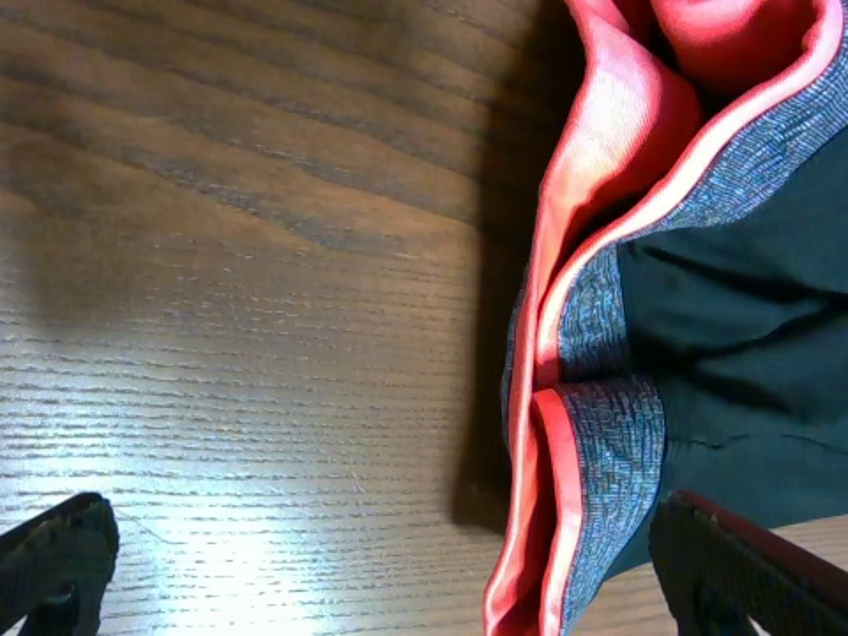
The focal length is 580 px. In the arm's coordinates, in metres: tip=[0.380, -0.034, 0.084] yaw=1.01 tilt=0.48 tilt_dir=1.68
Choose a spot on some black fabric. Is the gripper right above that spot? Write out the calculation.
Black fabric: at (788, 301)
Where the gripper would land: (268, 379)
Gap right in the picture ≈ 0.216 m
Gap up in the picture ≈ 0.019 m
Picture right, in the arm's axes = (cos(yaw), sin(yaw)) = (cos(1.01), sin(1.01)) = (0.532, 0.847)
Picture up, in the arm's axes = (-sin(yaw), cos(yaw)) = (-0.847, 0.532)
Move = gap right × picture right + gap up × picture up = 0.216 × (0.532, 0.847) + 0.019 × (-0.847, 0.532) = (0.099, 0.193) m
Target = tip + move = (0.380, -0.034) + (0.099, 0.193) = (0.479, 0.159) m
Length of the move = √(0.099² + 0.193²) = 0.217 m
Lined up (within 0.02 m)? 0.217 ≥ 0.02, so no
